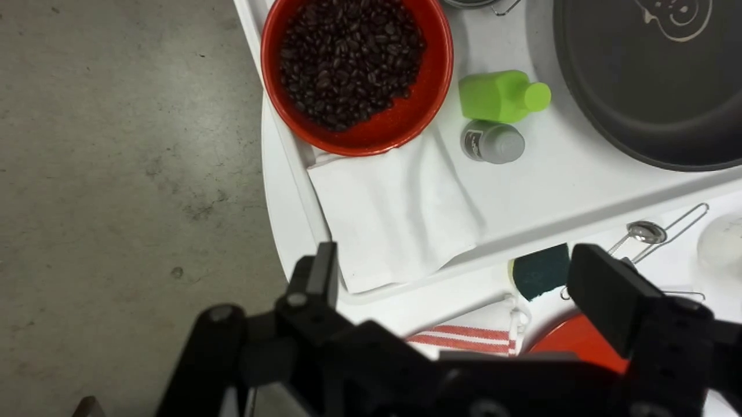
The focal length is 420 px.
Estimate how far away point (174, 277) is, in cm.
125.2
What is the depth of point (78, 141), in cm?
112.2
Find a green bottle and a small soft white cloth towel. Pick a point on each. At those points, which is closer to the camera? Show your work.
Green bottle: at (501, 96), depth ~ 34.1 cm
Small soft white cloth towel: at (400, 218), depth ~ 42.9 cm
Depths: 34.1 < 42.9
Closer: green bottle
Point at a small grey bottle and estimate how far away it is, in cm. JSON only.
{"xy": [493, 143], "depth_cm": 37.7}
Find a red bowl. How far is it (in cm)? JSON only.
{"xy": [395, 125], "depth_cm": 40.3}
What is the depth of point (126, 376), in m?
1.333
